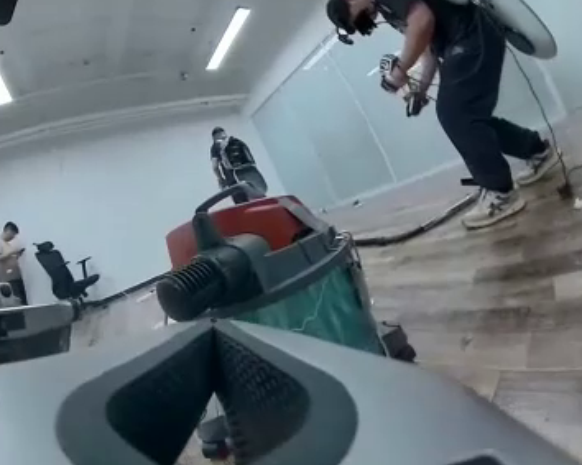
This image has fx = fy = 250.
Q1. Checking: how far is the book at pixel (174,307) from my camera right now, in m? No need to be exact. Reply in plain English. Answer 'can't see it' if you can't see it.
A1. can't see it

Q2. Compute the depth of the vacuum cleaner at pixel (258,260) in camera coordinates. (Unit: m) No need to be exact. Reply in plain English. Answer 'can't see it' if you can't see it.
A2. 0.3 m or so.

